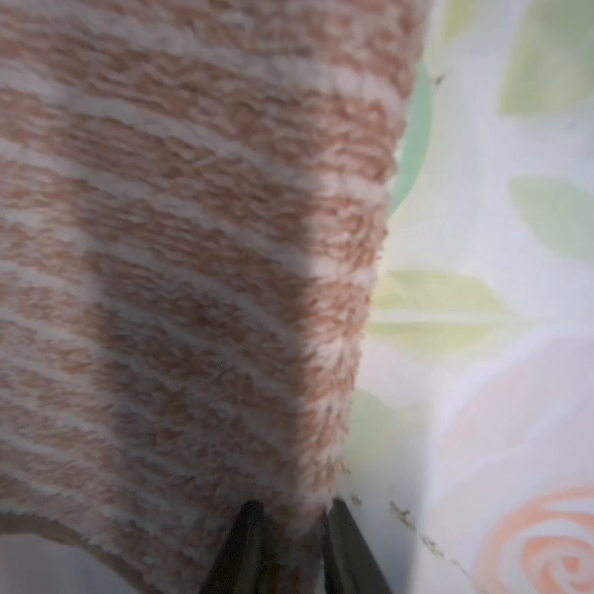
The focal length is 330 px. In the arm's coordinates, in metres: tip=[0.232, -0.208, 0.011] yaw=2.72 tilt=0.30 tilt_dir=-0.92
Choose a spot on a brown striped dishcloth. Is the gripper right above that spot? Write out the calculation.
Brown striped dishcloth: pixel (146, 166)
Where the gripper would land: (296, 497)
Error right in the image ~ -0.030 m
Error up in the image ~ 0.083 m
Image right, in the arm's axes = (cos(yaw), sin(yaw)) = (cos(2.72), sin(2.72)) = (-0.912, 0.409)
Image up, in the arm's axes = (-sin(yaw), cos(yaw)) = (-0.409, -0.912)
Move = error right * image right + error up * image up = -0.030 * (-0.912, 0.409) + 0.083 * (-0.409, -0.912) = (-0.007, -0.088) m
New position = tip + move = (0.232, -0.208) + (-0.007, -0.088) = (0.225, -0.296) m
Length of the move = sqrt((-0.007)**2 + (-0.088)**2) = 0.088 m
Lined up (within 0.02 m)? 0.088 >= 0.02, so no
